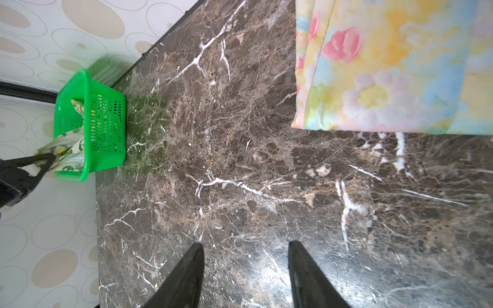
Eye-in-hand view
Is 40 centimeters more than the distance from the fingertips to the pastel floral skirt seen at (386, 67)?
yes
